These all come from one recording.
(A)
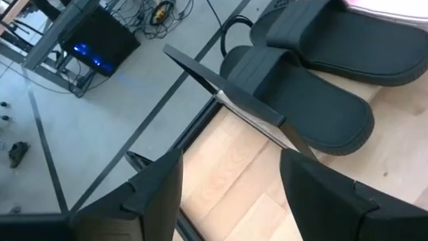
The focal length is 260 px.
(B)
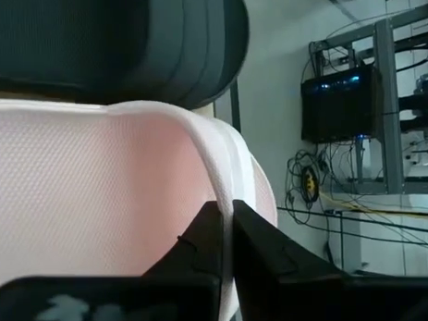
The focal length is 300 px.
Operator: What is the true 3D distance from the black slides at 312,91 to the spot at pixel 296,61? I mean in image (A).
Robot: 0.05 m
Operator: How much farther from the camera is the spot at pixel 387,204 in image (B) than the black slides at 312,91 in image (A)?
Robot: 2.15 m
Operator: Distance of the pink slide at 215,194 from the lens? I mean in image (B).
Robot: 0.10 m
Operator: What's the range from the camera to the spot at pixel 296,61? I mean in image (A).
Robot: 0.34 m
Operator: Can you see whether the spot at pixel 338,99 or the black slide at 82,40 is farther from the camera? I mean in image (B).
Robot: The spot at pixel 338,99
